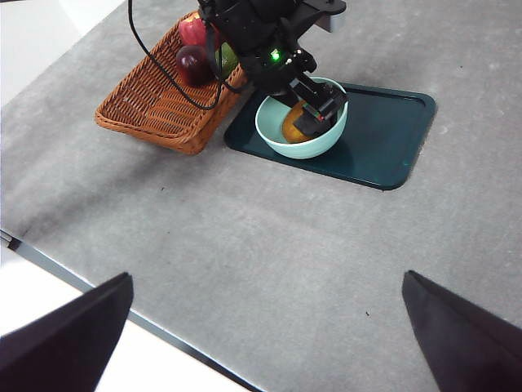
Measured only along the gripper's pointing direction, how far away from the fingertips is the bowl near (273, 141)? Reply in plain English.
In the pointing direction, the distance still to close between the jaws and the bowl near (273, 141) is 36.7 centimeters.
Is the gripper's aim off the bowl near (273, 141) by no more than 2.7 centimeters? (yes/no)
No
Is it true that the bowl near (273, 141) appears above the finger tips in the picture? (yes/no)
Yes.
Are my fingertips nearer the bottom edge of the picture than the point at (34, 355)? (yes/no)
No.
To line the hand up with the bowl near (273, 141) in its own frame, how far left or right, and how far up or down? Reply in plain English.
Aligning the claw with the bowl near (273, 141) in the gripper frame takes 0.8 centimeters right and 3.6 centimeters down.
